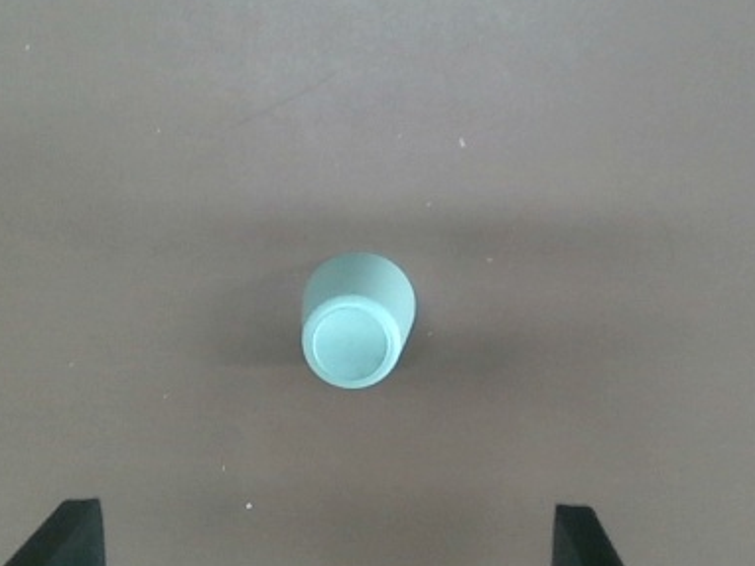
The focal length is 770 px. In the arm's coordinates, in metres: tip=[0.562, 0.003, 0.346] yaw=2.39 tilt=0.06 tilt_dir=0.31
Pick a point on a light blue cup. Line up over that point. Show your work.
Light blue cup: at (357, 296)
Where the gripper would land: (380, 249)
Offset right in the image ≈ -0.011 m
Offset up in the image ≈ -0.014 m
Image right, in the arm's axes = (cos(yaw), sin(yaw)) = (cos(2.39), sin(2.39)) = (-0.731, 0.683)
Image up, in the arm's axes = (-sin(yaw), cos(yaw)) = (-0.683, -0.731)
Move = offset right · image right + offset up · image up = -0.011 · (-0.731, 0.683) + (-0.014) · (-0.683, -0.731) = (0.018, 0.003) m
New position = tip + move = (0.562, 0.003) + (0.018, 0.003) = (0.580, 0.006) m
Distance to move = √(0.018² + 0.003²) = 0.018 m
Lined up to begin with (within 0.02 m)? 0.018 < 0.02, so yes
